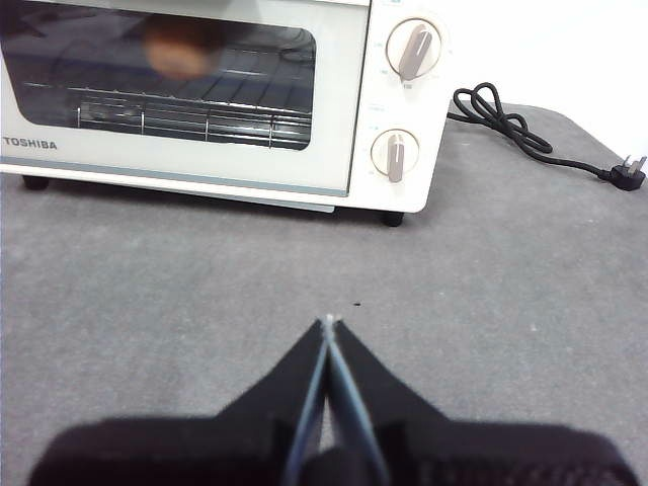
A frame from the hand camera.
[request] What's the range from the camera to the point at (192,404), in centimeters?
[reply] 24.1 centimeters
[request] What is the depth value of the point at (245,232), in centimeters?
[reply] 37.6 centimeters
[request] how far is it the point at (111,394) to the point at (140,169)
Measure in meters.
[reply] 0.188 meters
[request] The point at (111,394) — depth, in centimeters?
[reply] 24.1 centimeters
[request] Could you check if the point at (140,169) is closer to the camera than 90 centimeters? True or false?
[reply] true
